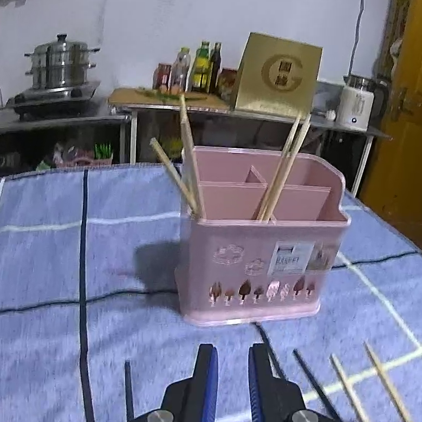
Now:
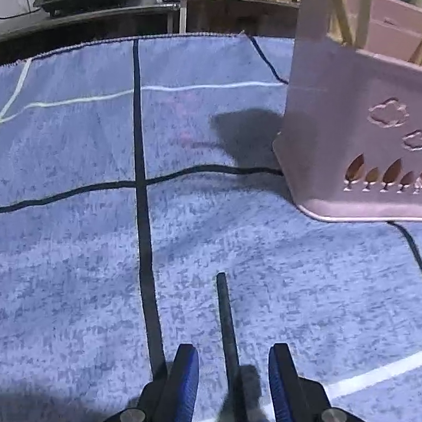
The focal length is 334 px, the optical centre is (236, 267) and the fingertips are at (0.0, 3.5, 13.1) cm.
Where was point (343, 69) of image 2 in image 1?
[193, 233]
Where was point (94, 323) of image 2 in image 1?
[53, 386]
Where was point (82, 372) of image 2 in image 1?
[47, 413]
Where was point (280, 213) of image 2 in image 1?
[169, 323]
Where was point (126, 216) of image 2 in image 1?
[73, 324]
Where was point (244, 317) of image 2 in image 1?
[138, 386]
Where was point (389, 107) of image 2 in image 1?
[228, 251]
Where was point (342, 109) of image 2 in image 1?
[199, 254]
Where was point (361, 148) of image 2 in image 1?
[215, 277]
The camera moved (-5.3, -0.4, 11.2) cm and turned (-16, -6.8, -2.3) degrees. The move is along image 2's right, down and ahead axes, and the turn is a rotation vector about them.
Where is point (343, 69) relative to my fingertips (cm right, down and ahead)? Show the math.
In image 1: (193, 233)
Lens distortion: too large to triangulate
Depth by eye ≈ 13.5 cm
Right of the camera ≈ 5.2 cm
Down from the camera ≈ -9.6 cm
Offset = (right, down, depth) - fingertips = (5.2, -9.6, 13.5) - (0.0, 3.5, 13.1) = (5.2, -13.1, 0.4) cm
Between the fingers? no
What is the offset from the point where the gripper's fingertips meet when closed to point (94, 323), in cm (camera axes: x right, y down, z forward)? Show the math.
In image 1: (53, 386)
Lens distortion: too large to triangulate
Depth by eye ≈ 14.5 cm
Right of the camera ≈ -6.7 cm
Down from the camera ≈ 2.6 cm
Offset = (right, down, depth) - fingertips = (-6.7, 2.6, 14.5) - (0.0, 3.5, 13.1) = (-6.7, -0.9, 1.4) cm
Between the fingers? no
